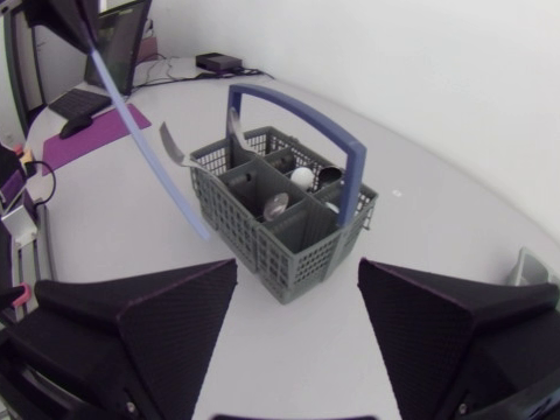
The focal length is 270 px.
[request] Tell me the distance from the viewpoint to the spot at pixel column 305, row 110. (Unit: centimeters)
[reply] That's 24.7 cm.
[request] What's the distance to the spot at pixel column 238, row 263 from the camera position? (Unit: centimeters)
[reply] Estimated at 37.3 cm.
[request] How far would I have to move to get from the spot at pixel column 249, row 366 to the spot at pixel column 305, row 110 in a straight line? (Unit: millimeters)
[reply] Approximately 286 mm.
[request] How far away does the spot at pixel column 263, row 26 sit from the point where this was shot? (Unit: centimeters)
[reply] Looks like 89.8 cm.
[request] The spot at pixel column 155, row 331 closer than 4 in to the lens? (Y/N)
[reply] Y
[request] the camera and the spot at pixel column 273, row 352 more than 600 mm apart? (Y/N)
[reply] N
